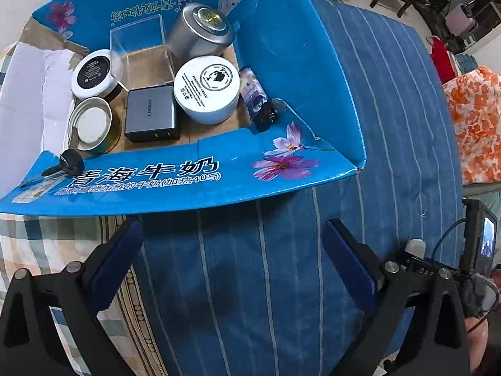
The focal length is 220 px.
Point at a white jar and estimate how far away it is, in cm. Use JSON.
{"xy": [206, 83], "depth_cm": 21.0}
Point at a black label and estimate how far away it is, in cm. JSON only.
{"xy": [94, 70], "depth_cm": 22.0}
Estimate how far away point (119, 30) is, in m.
0.20
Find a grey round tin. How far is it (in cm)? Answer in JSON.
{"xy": [202, 30], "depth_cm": 19.6}
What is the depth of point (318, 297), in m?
0.22
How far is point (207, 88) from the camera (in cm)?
20.9
